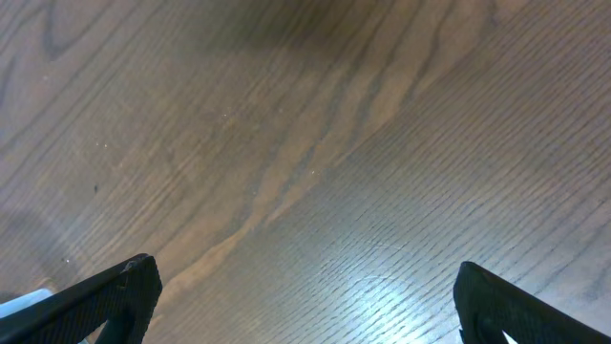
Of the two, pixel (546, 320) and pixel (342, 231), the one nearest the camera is pixel (546, 320).
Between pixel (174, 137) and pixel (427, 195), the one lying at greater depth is pixel (174, 137).
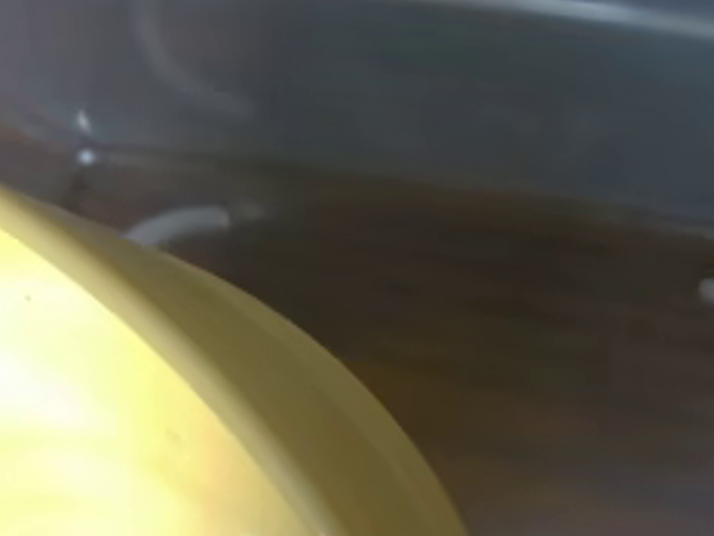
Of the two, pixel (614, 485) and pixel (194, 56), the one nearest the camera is pixel (614, 485).
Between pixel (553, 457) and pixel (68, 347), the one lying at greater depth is pixel (553, 457).
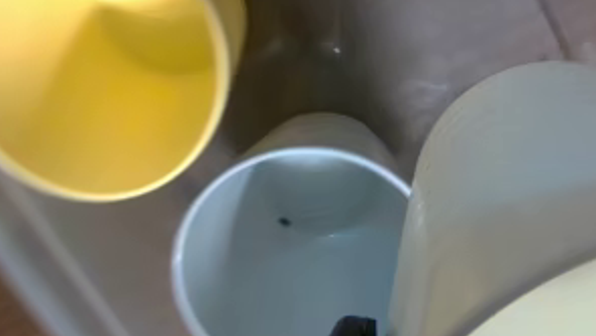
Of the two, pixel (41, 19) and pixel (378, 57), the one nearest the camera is pixel (41, 19).
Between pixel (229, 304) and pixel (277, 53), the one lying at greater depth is pixel (277, 53).
